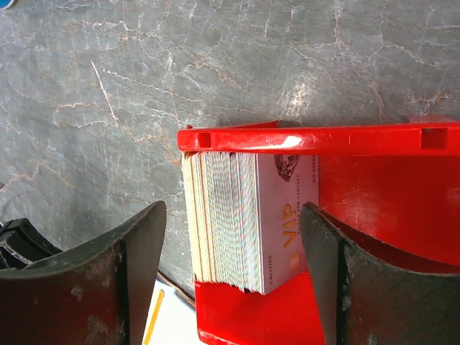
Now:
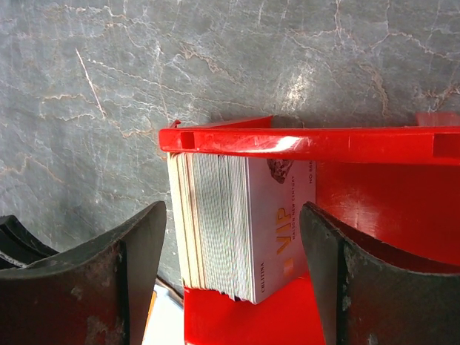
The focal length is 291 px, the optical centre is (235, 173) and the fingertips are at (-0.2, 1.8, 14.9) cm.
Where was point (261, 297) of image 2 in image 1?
[269, 288]
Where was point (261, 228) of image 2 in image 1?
[269, 223]
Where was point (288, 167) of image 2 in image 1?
[293, 166]
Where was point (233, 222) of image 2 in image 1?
[243, 217]
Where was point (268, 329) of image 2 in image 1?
[276, 318]
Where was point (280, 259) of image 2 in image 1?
[286, 252]
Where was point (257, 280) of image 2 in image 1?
[265, 272]
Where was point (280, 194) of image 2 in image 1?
[286, 192]
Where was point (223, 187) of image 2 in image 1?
[234, 184]
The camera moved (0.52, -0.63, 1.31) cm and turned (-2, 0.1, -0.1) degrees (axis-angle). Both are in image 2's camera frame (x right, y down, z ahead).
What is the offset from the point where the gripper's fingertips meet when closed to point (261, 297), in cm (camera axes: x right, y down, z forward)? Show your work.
Same point in image 1: (269, 288)
Lens distortion: small
Without the rotation = (269, 288) rotated by (2, -0.1, 0.1) degrees = (268, 276)
Shift in y = 276 - 297 = -21 px
Pixels from centre = 276 - 173 = 103 px
Depth = (focal length × move down - pixels from centre × move ahead) / shift = (291 × (-0.63) - 103 × 1.31) / (-21) = (-183.33 - 134.93) / (-21) = -318.26 / (-21) = 15.2 cm
Right of the camera = (x - centre x) × depth / focal length = (261 - 235) × 15.2 / 291 = 1.4 cm
Down from the camera = (y - centre y) × depth / focal length = (297 - 173) × 15.2 / 291 = 6.5 cm
From the fingertips = (right, down, depth) - fingertips = (1.4, 6.5, 15.2) - (-0.2, 1.8, 14.9) = (1.6, 4.7, 0.3) cm
If I closed now, would that point be between the fingertips? no
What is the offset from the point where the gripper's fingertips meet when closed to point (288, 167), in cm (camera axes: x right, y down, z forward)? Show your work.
Same point in image 1: (293, 166)
Lens distortion: small
Without the rotation = (293, 166) rotated by (2, -0.1, 0.1) degrees = (293, 156)
Shift in y = 156 - 167 = -11 px
Pixels from centre = 156 - 173 = -17 px
Depth = (focal length × move down - pixels from centre × move ahead) / shift = (291 × (-0.63) - (-17) × 1.31) / (-11) = (-183.33 - (-22.27)) / (-11) = -161.06 / (-11) = 14.6 cm
Right of the camera = (x - centre x) × depth / focal length = (288 - 235) × 14.6 / 291 = 2.7 cm
Down from the camera = (y - centre y) × depth / focal length = (167 - 173) × 14.6 / 291 = -0.3 cm
From the fingertips = (right, down, depth) - fingertips = (2.7, -0.3, 14.6) - (-0.2, 1.8, 14.9) = (2.9, -2.1, -0.3) cm
If I closed now, would that point be between the fingertips? maybe
